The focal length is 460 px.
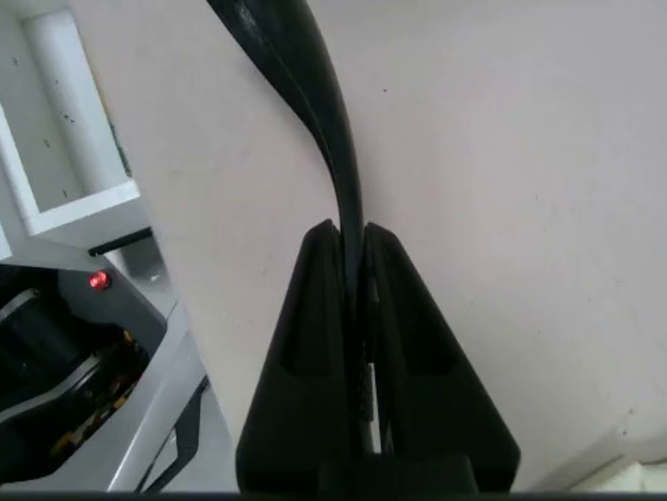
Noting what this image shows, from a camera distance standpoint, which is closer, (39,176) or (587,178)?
(587,178)

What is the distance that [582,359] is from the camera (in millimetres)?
147

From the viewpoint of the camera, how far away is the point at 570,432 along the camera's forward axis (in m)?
0.146

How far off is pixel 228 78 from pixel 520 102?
9.4 cm

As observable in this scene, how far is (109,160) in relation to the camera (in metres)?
0.552

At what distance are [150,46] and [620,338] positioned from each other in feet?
0.583

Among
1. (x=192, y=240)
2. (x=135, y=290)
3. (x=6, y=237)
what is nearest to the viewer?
(x=192, y=240)

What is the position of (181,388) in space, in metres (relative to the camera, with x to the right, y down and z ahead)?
(-0.230, 0.209, 0.673)

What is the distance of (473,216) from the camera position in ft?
0.476

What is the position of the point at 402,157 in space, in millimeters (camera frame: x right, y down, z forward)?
(21, -29, 144)

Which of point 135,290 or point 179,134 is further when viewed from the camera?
point 135,290

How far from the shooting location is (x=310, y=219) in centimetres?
14.1

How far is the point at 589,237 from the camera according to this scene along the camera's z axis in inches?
5.89

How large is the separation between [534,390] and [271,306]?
0.286ft

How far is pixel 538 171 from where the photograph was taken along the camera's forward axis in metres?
0.148

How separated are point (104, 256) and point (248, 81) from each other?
0.611 metres

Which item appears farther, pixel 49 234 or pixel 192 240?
pixel 49 234

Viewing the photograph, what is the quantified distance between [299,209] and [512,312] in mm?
75

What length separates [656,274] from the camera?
5.97 inches

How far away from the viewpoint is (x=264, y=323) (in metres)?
0.137

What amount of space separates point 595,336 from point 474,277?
45 millimetres

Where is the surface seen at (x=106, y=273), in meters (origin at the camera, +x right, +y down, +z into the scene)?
(-0.341, 0.034, 0.664)

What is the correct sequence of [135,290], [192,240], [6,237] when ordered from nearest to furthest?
[192,240] < [6,237] < [135,290]
